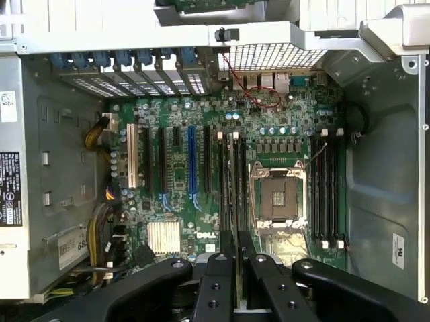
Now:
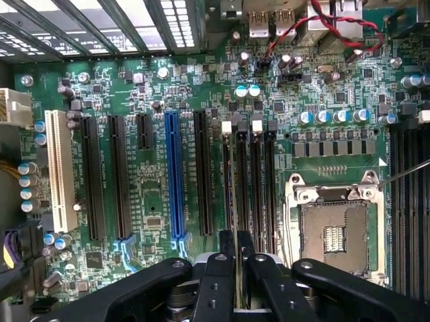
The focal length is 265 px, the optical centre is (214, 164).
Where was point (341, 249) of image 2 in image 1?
[282, 204]
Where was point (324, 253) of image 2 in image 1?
[272, 206]
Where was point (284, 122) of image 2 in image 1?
[252, 133]
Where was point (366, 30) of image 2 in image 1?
[297, 85]
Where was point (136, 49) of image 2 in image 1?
[173, 92]
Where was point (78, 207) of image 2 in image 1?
[141, 175]
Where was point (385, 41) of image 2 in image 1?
[308, 91]
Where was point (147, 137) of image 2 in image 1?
[178, 139]
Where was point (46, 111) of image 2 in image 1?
[127, 124]
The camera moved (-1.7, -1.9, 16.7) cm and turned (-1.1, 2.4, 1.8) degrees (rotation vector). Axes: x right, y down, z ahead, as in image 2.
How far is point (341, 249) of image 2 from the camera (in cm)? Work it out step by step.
Match in image 1: (282, 204)
Lens distortion: small
Without the rotation = (282, 204) rotated by (1.1, -2.4, -1.8) degrees = (271, 196)
Shift in x = 271 − 341 = -70 px
Pixels from centre = 271 − 214 = 57 px
Depth = (focal length × move right − pixels from centre × move ahead) ÷ shift = (265 × (-1.7) − 57 × 16.7) ÷ (-70) = (-450.5 − 951.9) ÷ (-70) = -1402.4 ÷ (-70) = 20.0 cm
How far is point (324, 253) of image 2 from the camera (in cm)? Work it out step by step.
Match in image 1: (272, 206)
Lens distortion: small
Without the rotation = (272, 206) rotated by (1.1, -2.4, -1.8) degrees = (262, 199)
Shift in x = 262 − 324 = -62 px
Pixels from centre = 262 − 214 = 48 px
Depth = (focal length × move right − pixels from centre × move ahead) ÷ shift = (265 × (-1.7) − 48 × 16.7) ÷ (-62) = (-450.5 − 801.6) ÷ (-62) = -1252.1 ÷ (-62) = 20.2 cm
